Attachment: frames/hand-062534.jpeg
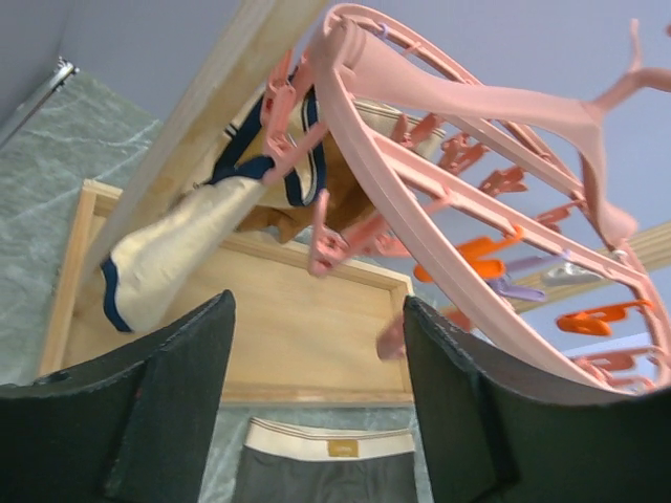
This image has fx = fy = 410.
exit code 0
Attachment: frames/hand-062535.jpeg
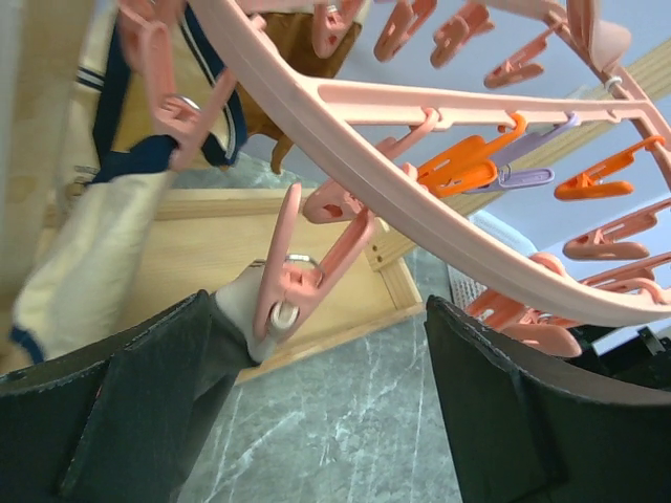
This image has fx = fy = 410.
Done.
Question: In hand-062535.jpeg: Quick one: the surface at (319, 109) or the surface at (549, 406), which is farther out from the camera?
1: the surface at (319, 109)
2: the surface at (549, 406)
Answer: 1: the surface at (319, 109)

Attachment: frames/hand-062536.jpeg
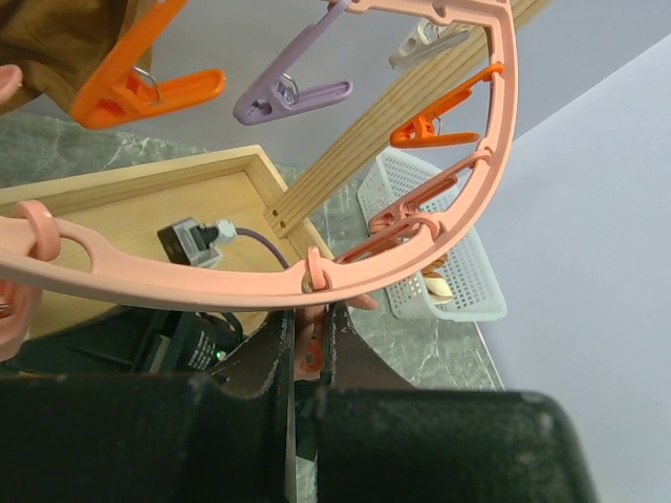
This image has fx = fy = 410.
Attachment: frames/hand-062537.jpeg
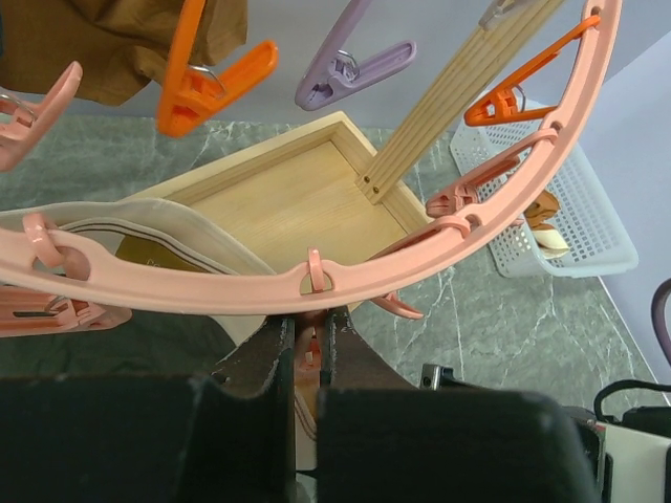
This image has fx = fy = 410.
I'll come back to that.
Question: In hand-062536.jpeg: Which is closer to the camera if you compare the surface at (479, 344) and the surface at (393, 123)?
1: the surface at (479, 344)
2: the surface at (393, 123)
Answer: 2: the surface at (393, 123)

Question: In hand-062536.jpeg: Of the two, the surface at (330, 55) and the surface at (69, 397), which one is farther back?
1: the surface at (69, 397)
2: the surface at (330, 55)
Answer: 2: the surface at (330, 55)

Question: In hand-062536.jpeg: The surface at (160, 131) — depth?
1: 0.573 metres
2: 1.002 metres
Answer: 1: 0.573 metres

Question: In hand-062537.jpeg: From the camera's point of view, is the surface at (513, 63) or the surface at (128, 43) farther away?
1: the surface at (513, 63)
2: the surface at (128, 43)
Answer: 1: the surface at (513, 63)

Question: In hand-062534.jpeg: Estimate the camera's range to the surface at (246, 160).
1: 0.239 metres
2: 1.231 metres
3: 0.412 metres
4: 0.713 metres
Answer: 1: 0.239 metres

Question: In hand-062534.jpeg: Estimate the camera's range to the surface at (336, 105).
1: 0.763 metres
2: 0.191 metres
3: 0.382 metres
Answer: 2: 0.191 metres

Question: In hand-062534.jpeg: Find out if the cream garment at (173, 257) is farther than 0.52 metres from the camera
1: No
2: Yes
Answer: 1: No

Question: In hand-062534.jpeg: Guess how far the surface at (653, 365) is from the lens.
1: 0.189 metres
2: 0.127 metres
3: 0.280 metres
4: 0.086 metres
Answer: 3: 0.280 metres

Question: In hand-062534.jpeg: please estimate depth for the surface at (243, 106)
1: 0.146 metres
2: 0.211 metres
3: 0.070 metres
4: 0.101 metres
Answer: 2: 0.211 metres

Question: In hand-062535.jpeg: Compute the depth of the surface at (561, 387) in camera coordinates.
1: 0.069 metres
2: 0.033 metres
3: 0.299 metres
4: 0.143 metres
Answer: 1: 0.069 metres

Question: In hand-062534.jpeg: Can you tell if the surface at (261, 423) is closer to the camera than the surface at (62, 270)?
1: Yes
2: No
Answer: 2: No

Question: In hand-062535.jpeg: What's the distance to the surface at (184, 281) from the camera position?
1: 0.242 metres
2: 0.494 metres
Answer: 2: 0.494 metres

